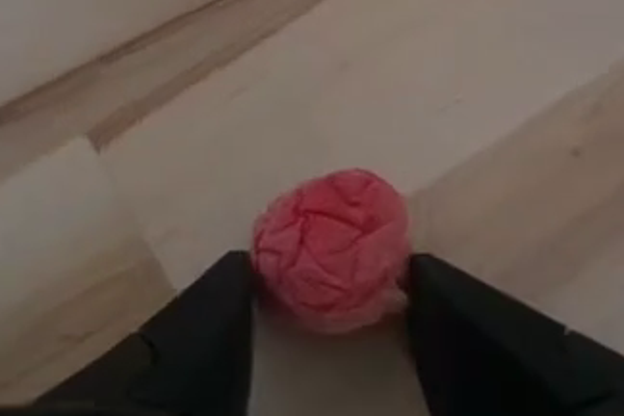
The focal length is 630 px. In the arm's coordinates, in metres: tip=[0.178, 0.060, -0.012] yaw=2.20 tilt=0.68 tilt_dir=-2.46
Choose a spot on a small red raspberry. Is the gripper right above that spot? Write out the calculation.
Small red raspberry: pixel (328, 249)
Spot straight below the gripper: (331, 288)
Offset right in the image ≈ -0.001 m
Offset up in the image ≈ 0.004 m
Image right, in the arm's axes = (cos(yaw), sin(yaw)) = (cos(2.20), sin(2.20)) = (-0.589, 0.808)
Image up, in the arm's axes = (-sin(yaw), cos(yaw)) = (-0.808, -0.589)
Move = offset right · image right + offset up · image up = -0.001 · (-0.589, 0.808) + 0.004 · (-0.808, -0.589) = (-0.003, -0.003) m
New position = tip + move = (0.178, 0.060) + (-0.003, -0.003) = (0.175, 0.057) m
Length of the move = √((-0.003)² + (-0.003)²) = 0.004 m
Lined up (within 0.02 m)? 0.004 < 0.02, so yes
